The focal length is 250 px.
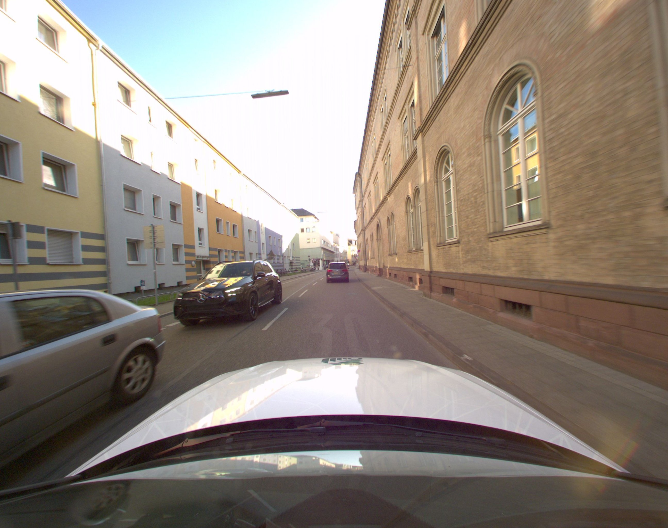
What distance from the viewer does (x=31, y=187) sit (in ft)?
28.9

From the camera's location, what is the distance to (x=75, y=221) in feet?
33.7

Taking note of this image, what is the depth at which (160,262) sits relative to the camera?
1537 centimetres

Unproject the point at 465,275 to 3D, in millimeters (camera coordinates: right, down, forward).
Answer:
(3233, 339, 6367)

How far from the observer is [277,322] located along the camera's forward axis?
6562mm

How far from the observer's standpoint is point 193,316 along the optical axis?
20.1 ft

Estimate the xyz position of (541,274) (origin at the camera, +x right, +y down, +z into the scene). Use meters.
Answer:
(3.24, 0.19, 3.99)

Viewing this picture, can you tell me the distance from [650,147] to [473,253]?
12.0ft

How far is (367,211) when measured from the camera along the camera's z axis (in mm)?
30401

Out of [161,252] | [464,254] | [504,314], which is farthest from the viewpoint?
[161,252]

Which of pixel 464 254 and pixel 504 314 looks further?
pixel 464 254

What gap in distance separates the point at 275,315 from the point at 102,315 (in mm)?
4848

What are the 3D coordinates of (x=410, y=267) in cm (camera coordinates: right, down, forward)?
(366, 24, 1270)

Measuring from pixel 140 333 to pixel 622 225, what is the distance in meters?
5.72

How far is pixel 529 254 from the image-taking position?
419 cm

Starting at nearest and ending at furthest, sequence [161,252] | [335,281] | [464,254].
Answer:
[464,254], [161,252], [335,281]

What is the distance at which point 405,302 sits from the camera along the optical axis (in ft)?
27.3

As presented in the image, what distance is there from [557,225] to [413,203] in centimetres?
833

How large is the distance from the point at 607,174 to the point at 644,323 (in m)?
1.66

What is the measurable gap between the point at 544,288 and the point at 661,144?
2051 millimetres

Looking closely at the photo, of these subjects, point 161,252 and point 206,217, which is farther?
point 206,217

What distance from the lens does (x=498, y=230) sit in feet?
17.0

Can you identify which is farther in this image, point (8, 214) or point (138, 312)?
point (8, 214)
